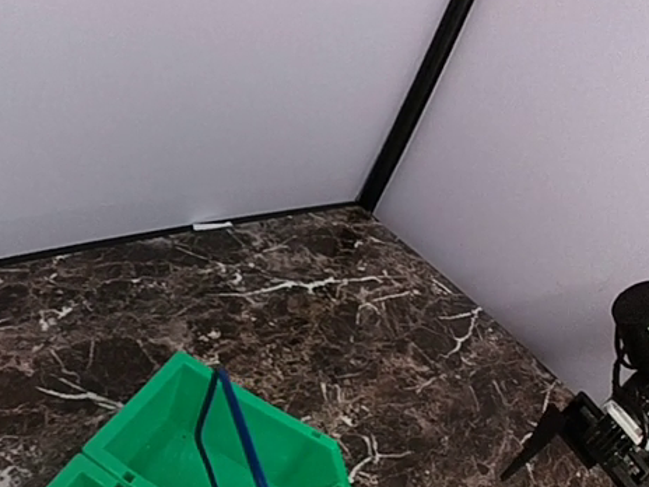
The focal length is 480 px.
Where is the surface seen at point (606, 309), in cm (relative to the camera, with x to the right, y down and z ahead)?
(46.3, 10.0, 68.9)

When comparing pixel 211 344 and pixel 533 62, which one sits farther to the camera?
pixel 533 62

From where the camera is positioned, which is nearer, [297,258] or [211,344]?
[211,344]

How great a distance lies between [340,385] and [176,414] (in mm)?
192

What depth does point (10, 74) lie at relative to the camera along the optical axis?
1.196 ft

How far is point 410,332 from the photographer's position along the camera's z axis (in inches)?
24.82

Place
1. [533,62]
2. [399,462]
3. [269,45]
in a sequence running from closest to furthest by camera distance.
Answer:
[399,462]
[269,45]
[533,62]

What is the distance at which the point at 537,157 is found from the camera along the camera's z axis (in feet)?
2.430

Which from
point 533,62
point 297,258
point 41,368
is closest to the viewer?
point 41,368

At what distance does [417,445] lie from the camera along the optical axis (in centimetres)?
46.9

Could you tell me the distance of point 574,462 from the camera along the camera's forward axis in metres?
0.535

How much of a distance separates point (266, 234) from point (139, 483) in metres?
0.471

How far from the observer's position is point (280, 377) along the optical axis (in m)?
0.476

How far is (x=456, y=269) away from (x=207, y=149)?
50.8 centimetres

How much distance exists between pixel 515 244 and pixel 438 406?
1.235 feet

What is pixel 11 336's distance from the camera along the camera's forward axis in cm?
37.3

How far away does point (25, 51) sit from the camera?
14.26 inches

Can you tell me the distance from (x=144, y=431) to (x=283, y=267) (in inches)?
13.10

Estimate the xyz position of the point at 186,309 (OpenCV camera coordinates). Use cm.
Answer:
(-14.9, 7.2, 50.3)

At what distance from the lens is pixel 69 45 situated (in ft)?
1.290

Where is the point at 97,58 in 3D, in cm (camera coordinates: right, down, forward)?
(-22.5, -19.2, 42.4)

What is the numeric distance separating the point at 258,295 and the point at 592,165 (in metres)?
0.552

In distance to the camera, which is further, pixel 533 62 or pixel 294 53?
pixel 533 62
